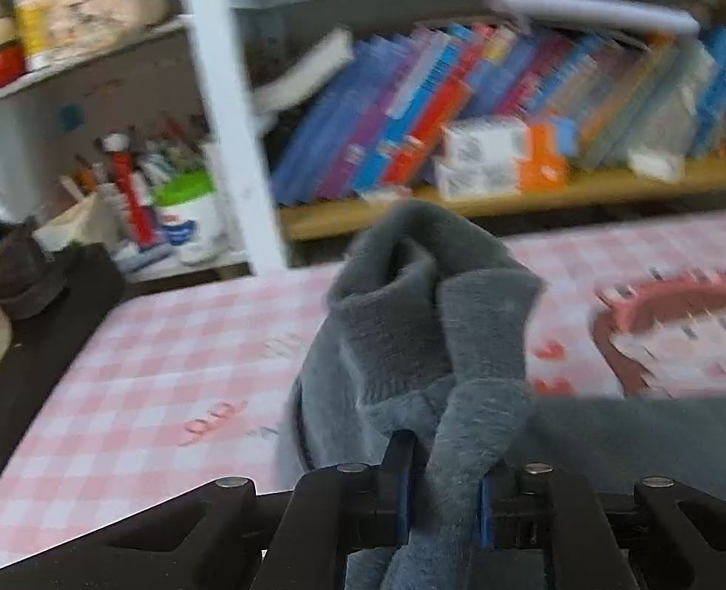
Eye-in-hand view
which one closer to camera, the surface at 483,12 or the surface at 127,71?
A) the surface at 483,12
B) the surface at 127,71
A
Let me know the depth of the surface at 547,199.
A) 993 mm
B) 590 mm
B
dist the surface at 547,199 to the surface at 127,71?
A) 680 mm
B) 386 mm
A
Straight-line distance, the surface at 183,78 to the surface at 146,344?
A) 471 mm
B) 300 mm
A
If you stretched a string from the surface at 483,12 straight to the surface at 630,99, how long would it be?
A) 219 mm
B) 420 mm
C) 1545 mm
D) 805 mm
A
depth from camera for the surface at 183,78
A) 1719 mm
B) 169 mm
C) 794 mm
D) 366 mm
C
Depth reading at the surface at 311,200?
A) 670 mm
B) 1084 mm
A
